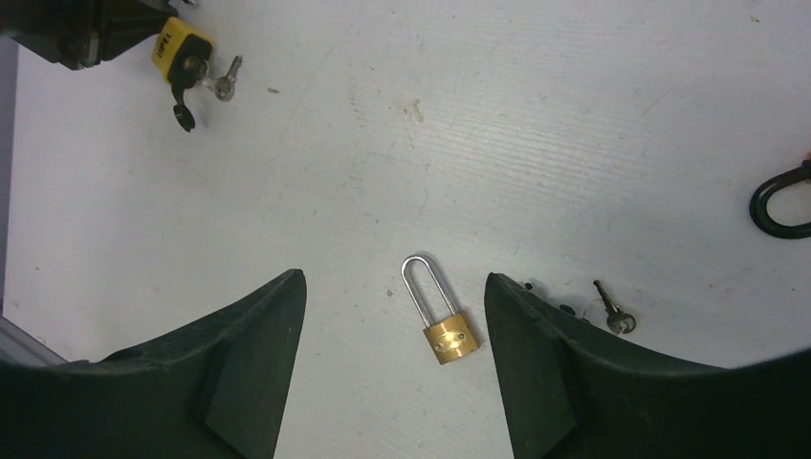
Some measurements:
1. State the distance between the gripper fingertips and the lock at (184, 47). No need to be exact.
About 0.30 metres.
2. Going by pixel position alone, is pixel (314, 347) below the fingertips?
Yes.
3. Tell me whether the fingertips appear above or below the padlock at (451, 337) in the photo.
Above.
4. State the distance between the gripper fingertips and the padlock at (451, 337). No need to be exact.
About 0.13 metres.
